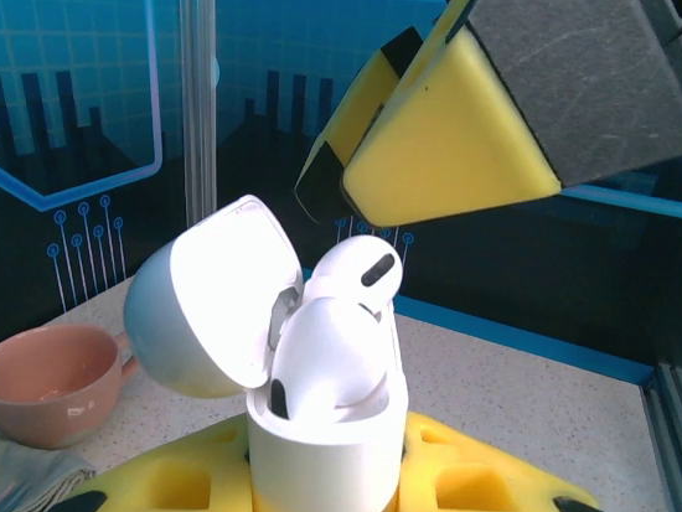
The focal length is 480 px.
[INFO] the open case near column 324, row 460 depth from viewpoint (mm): 54
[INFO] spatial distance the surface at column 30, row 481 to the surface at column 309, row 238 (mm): 516
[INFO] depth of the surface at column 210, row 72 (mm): 735
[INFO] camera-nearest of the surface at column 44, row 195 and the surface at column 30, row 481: surface at column 30, row 481
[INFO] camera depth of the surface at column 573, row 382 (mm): 598
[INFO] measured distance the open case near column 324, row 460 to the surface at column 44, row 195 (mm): 625
